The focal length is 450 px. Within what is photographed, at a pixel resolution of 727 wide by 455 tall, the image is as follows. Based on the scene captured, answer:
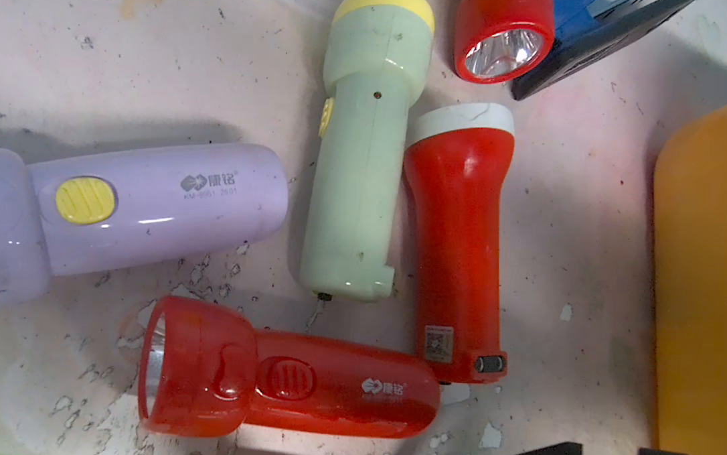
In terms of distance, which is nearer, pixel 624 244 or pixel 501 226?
pixel 501 226

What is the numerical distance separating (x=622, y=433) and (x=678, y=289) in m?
0.093

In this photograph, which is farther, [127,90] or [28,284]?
[127,90]

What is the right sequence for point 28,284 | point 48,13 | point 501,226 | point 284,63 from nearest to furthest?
point 28,284, point 48,13, point 284,63, point 501,226

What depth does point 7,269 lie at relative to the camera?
0.360 ft

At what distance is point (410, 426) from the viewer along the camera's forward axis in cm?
18.4

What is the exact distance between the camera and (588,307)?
320 millimetres

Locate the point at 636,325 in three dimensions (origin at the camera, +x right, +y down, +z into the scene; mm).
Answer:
(177, 65, 345)

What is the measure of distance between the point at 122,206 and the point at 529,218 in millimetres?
243

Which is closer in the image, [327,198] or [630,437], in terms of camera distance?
[327,198]

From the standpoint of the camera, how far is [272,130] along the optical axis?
214 mm

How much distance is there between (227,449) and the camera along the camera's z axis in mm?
169

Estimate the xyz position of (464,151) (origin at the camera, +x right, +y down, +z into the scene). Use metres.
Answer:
(0.041, -0.029, 0.223)

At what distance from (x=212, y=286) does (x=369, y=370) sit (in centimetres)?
7.3

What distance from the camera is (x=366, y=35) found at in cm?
20.6

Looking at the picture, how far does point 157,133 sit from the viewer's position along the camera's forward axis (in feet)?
0.598

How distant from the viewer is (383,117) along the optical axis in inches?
8.01

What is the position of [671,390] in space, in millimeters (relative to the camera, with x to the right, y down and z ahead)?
(189, 99, 324)

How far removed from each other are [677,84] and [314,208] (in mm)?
348

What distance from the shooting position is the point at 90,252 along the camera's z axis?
128 millimetres

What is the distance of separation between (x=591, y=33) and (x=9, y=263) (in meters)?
0.309

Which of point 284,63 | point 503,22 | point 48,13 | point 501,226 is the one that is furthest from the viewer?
point 501,226

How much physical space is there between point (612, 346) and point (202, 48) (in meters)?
0.299
